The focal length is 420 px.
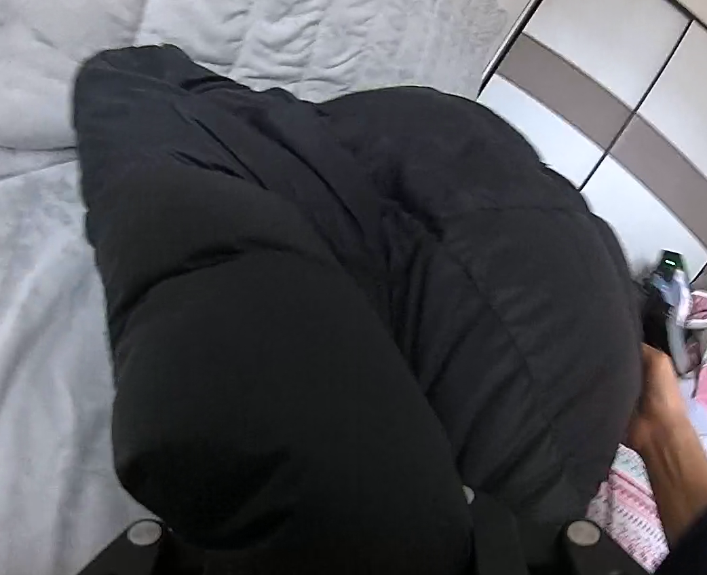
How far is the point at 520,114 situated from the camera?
201.0 cm

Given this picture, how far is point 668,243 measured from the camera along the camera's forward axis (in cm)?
183.9

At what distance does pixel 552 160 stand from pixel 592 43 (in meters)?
0.751

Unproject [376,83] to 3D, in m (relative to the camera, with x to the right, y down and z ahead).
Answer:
(0.039, -0.375, 0.701)

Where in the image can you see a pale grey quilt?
(39, 56)

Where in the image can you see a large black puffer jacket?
(325,307)

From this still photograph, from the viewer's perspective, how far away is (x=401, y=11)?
2.070ft

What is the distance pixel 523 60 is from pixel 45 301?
7.825 feet

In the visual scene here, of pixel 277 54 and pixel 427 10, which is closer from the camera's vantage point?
pixel 277 54

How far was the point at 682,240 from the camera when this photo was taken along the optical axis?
5.884 feet

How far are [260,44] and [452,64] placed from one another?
33.21 inches

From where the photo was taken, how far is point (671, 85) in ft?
5.163

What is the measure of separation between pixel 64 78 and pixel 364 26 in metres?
0.472

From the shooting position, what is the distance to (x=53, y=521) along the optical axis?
0.140 m

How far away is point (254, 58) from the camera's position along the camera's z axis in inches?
15.99

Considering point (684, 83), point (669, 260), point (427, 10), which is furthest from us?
point (684, 83)

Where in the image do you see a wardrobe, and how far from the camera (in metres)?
[650,76], 1.620 metres

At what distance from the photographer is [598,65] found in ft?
5.699

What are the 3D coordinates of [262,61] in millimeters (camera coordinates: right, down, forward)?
(-104, -261, 421)

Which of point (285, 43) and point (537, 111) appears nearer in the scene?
point (285, 43)
